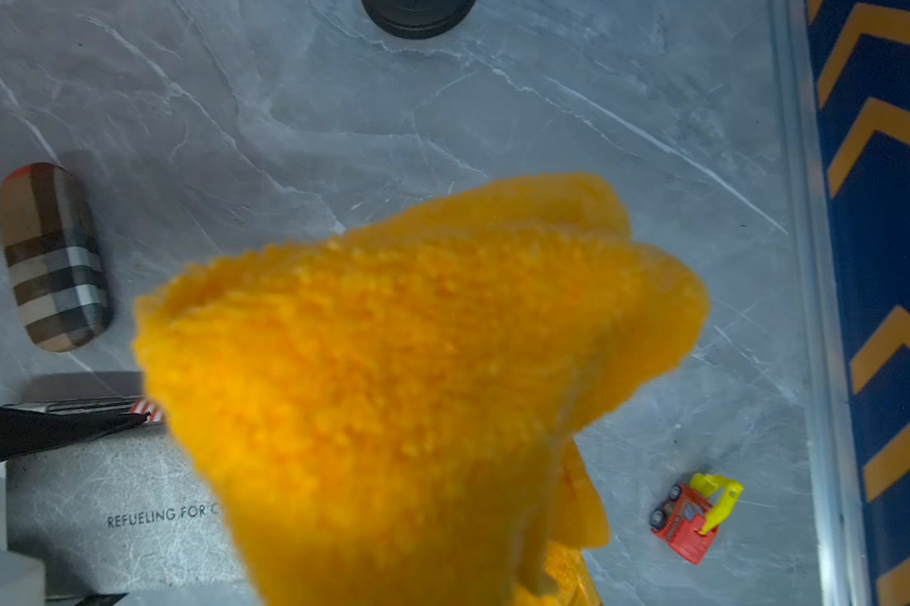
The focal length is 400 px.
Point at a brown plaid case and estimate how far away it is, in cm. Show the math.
Location: (44, 214)
Endpoints: (31, 165), (73, 347)
Size in pixels = √((73 - 31)² + (347 - 165)²) = 187 px
Physical size ≈ 15.8 cm
Depth = focal length × physical size / size in pixels = 400 × 15.8 / 187 = 33.8 cm
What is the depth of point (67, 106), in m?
0.40
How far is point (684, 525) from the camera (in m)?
0.29
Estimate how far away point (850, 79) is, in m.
0.36
